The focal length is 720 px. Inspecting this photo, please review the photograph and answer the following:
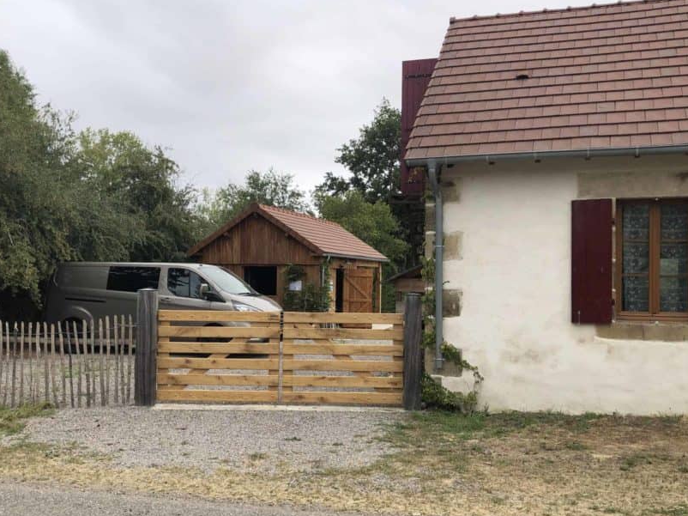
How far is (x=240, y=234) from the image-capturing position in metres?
21.6

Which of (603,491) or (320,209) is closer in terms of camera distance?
(603,491)

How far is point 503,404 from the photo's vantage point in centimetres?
852

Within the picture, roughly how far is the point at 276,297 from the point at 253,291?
6.42 meters

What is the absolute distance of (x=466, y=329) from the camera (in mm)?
8672

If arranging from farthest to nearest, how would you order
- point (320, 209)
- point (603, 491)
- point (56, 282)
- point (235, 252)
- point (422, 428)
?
point (320, 209) → point (235, 252) → point (56, 282) → point (422, 428) → point (603, 491)

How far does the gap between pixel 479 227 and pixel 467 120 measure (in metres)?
1.39

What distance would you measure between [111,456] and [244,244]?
15099mm

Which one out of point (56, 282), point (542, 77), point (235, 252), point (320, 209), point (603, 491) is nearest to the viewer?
point (603, 491)

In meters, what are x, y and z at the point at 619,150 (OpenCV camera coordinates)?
(3.10, -1.20, 8.05)

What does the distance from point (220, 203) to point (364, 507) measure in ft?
180

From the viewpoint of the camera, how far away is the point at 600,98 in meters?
8.83

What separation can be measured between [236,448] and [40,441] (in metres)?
2.01

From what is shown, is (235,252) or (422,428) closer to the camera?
(422,428)

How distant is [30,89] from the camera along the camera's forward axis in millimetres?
26304

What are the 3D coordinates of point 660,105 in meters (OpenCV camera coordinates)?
(3.75, -1.81, 8.48)

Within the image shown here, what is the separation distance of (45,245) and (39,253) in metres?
0.30

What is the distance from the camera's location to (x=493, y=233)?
8.68 meters

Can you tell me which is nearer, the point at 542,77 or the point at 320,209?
the point at 542,77

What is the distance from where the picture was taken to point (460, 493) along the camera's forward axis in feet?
17.7

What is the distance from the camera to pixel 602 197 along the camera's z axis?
27.5 feet

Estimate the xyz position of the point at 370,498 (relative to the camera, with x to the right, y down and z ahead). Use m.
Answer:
(0.19, 1.78, 5.27)

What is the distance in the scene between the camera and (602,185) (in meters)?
8.39
